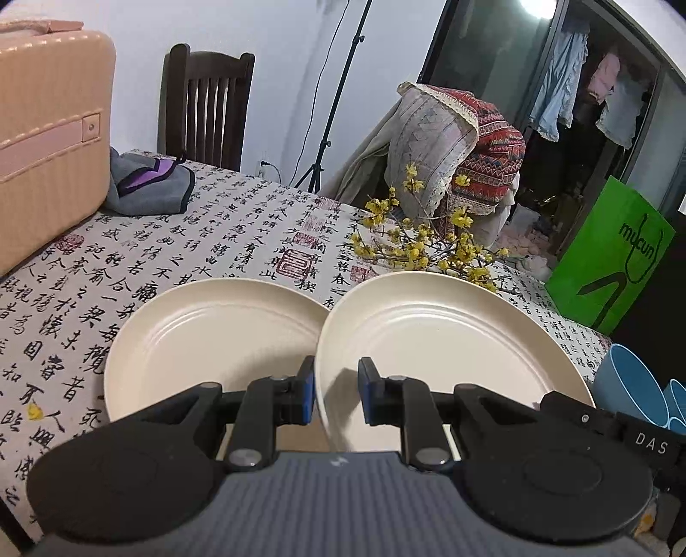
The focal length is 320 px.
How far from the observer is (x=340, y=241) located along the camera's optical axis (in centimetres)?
45.9

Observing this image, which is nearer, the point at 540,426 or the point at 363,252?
the point at 540,426

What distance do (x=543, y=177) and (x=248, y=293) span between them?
12.484 feet

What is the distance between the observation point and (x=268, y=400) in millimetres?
84

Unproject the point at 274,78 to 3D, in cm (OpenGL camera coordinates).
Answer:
(-28.1, 88.9, -115.0)

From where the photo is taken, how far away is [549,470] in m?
0.047

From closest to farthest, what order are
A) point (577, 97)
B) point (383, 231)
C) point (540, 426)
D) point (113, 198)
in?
point (540, 426) → point (113, 198) → point (383, 231) → point (577, 97)

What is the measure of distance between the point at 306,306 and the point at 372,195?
3.112 feet

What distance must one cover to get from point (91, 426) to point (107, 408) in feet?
0.124

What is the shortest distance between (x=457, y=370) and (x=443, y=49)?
1.929 metres

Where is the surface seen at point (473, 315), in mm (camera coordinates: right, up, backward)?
(106, -24, -239)

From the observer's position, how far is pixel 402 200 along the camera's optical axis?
0.960 meters

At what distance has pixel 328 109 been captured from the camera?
1491 mm

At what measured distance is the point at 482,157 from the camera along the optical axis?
2.952 feet

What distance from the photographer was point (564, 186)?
3054 millimetres

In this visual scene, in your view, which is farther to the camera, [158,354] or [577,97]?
[577,97]

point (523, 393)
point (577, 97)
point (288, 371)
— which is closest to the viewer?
point (523, 393)

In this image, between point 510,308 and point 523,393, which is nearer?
point 523,393

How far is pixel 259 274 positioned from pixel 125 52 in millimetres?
533

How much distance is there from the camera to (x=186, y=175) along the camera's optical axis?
0.479 meters

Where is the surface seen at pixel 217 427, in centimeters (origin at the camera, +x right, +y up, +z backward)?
(-3.6, -4.1, -8.2)

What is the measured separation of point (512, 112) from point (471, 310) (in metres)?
1.976

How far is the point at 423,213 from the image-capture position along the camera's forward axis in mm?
862
